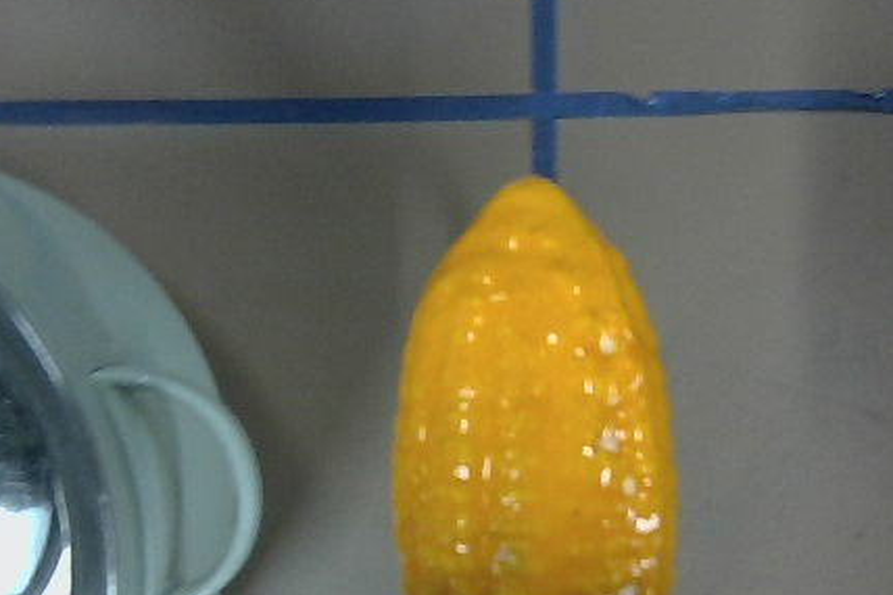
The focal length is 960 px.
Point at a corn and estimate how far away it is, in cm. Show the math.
Position in the image: (537, 510)
Endpoints: (393, 498), (677, 498)
Size in the image = 677 - 393 = 284 px
True size ~ 3.9 cm
Depth = focal length * true size / size in the image = 960 * 3.9 / 284 = 13.2 cm
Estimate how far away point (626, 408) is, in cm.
12.9
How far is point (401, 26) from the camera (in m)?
0.378
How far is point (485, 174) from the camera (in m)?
0.381
